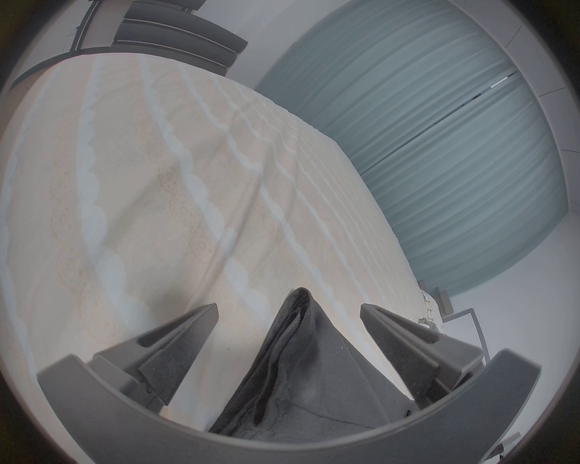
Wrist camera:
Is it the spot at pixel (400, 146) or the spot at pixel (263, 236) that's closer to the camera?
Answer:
the spot at pixel (263, 236)
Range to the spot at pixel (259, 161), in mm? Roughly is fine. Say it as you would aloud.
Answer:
one hundred ninety millimetres
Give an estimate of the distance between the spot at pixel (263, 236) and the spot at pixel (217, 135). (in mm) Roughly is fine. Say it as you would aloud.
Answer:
one hundred thirty-nine millimetres
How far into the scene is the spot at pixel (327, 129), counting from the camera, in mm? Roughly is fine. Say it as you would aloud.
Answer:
one thousand three hundred eighty-nine millimetres
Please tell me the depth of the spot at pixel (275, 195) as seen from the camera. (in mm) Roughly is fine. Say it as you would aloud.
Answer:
one hundred eighty-six millimetres
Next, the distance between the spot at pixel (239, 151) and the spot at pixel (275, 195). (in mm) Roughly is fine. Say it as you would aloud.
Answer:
seventy-four millimetres
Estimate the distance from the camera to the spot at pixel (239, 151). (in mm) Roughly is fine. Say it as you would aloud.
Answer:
one hundred seventy-nine millimetres
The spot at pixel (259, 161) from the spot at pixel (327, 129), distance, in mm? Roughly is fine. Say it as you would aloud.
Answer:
one thousand five hundred eighty-three millimetres
